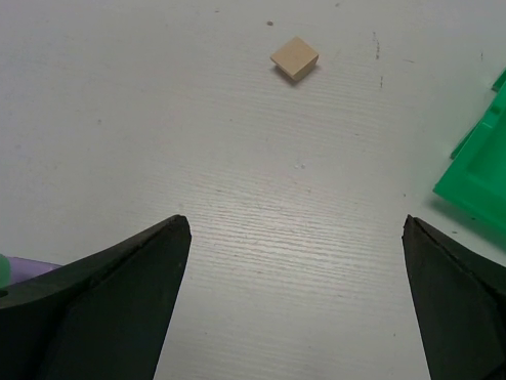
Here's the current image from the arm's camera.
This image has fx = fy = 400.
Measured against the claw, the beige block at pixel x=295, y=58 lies left.
